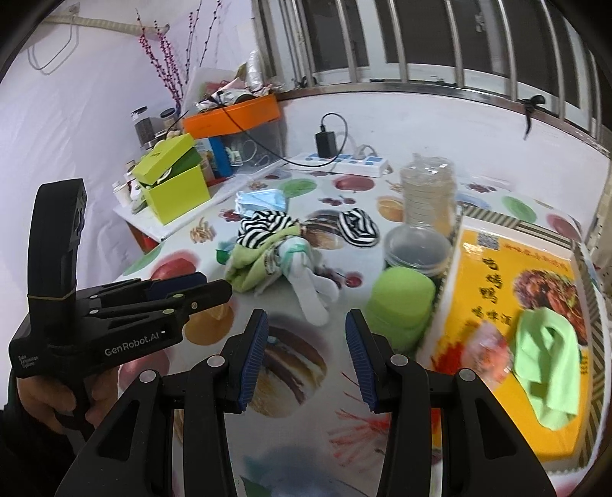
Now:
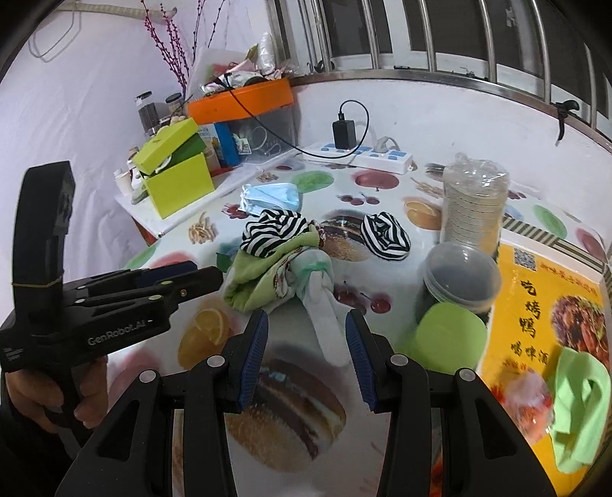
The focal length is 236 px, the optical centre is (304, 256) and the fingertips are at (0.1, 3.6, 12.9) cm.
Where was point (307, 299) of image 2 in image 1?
[291, 275]
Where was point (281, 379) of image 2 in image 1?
[272, 341]
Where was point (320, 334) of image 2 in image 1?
[302, 302]
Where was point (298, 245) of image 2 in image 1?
[284, 235]
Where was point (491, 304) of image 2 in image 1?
[444, 271]
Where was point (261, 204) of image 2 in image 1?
[253, 207]
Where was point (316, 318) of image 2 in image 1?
[298, 290]
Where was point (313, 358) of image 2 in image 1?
[297, 321]
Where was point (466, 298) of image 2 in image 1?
[418, 263]
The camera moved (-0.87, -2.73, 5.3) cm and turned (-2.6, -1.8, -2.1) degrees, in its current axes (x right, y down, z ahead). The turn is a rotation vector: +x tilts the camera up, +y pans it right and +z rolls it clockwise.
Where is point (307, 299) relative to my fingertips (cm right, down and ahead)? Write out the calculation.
Same point in image 1: (291, 275)
Lens distortion: small
With the camera's turn undone = (291, 275) rotated by (2.6, 1.8, 2.1) degrees = (298, 264)
Parallax in y = 264 - 299 = -35 px
Pixels from centre = 264 - 256 = 8 px
Depth = (focal length · move down - pixels from centre · move ahead) / parallax = (236 · (-2.73) - 8 · 5.3) / (-35) = (-644.28 - 42.4) / (-35) = -686.68 / (-35) = 19.6 cm
Right of the camera = (x - centre x) · depth / focal length = (307 - 304) · 19.6 / 236 = 0.2 cm
Down from the camera = (y - centre y) · depth / focal length = (299 - 256) · 19.6 / 236 = 3.6 cm
From the fingertips = (right, down, depth) - fingertips = (0.2, 3.6, 19.6) - (0.1, 3.6, 12.9) = (0.1, 0.0, 6.7) cm
Would closing now pinch that exact spot? no
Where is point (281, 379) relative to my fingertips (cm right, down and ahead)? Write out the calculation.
Same point in image 1: (272, 341)
Lens distortion: too large to triangulate
Depth ≈ 17.2 cm
Right of the camera ≈ -1.9 cm
Down from the camera ≈ 9.9 cm
From the fingertips = (right, down, depth) - fingertips = (-1.9, 9.9, 17.2) - (0.1, 3.6, 12.9) = (-2.0, 6.3, 4.3) cm
Would closing now pinch that exact spot? no
